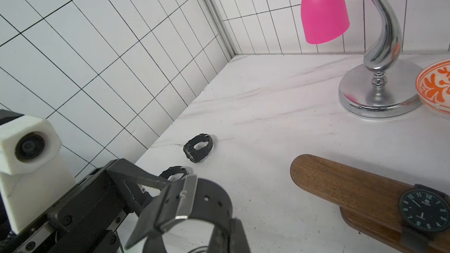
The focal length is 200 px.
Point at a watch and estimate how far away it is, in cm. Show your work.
Location: (425, 209)
Opposite edges: (406, 246), (437, 190)
Size in the image = sqrt((437 - 406)^2 + (246 - 190)^2) = 64 px
Physical size: about 6.6 cm
Depth = focal length * physical size / size in the image = 200 * 6.6 / 64 = 20.6 cm
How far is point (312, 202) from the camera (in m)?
0.34
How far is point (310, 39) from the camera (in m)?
0.41
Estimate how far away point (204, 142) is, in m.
0.58
